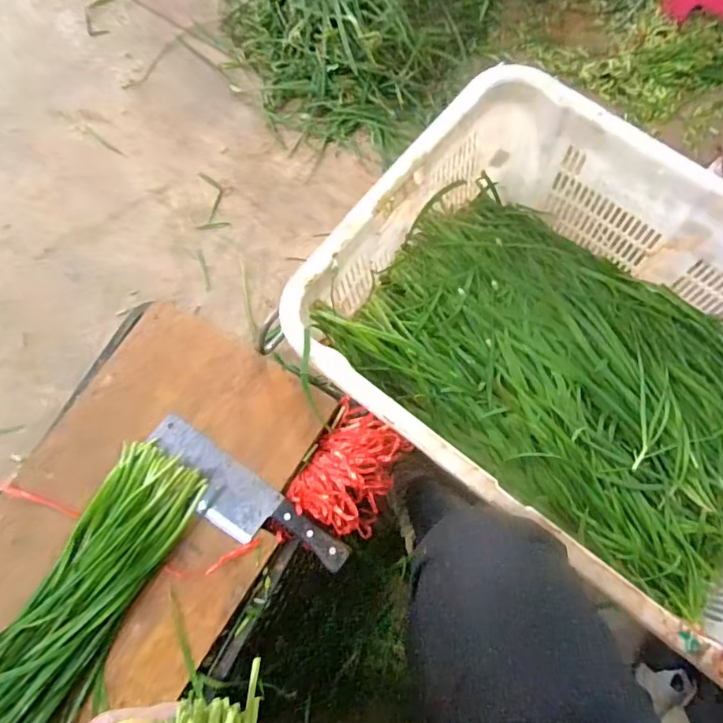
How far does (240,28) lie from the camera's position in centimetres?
114.1

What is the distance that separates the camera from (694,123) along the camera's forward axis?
0.963 m

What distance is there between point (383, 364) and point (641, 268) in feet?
1.423

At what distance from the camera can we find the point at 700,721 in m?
0.624

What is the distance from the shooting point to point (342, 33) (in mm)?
1001

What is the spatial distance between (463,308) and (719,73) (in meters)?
0.847

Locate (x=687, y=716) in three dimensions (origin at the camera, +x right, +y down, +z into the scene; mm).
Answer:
(484, 525, 628)

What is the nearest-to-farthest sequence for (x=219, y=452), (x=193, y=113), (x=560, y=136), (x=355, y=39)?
(x=219, y=452), (x=560, y=136), (x=355, y=39), (x=193, y=113)

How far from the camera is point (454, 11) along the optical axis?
1080 millimetres

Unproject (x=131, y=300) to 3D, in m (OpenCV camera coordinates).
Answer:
(-0.403, -0.102, 0.942)

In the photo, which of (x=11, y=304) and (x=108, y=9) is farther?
(x=108, y=9)

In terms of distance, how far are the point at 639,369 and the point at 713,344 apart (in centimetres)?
15.7

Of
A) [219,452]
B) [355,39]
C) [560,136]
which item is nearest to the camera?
[219,452]

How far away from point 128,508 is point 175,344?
0.689 feet

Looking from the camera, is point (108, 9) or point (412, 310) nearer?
point (412, 310)

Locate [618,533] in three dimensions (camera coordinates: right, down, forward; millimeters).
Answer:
(321, 214, 556)

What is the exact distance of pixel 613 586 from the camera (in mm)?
426

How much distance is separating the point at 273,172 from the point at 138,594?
0.820 m

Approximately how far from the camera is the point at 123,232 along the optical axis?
1.065 metres

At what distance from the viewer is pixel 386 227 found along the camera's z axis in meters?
0.648

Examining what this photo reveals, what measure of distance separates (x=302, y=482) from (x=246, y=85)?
0.912 metres

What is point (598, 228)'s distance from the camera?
0.725m

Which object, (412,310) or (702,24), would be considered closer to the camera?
(412,310)
